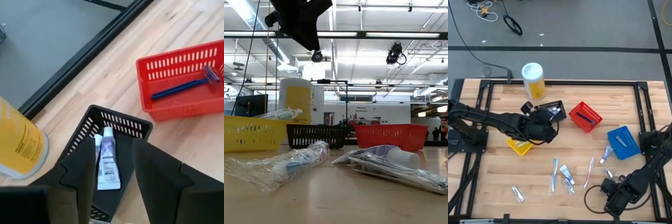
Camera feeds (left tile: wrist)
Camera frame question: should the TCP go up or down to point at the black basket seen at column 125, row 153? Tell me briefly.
Down, in its own frame.
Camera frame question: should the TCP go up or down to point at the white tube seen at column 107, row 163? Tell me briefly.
Down, in its own frame.
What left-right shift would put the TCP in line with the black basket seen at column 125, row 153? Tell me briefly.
Estimate: 1.4 in right.
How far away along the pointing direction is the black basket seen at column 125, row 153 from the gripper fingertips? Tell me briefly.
Approximately 7.7 in.
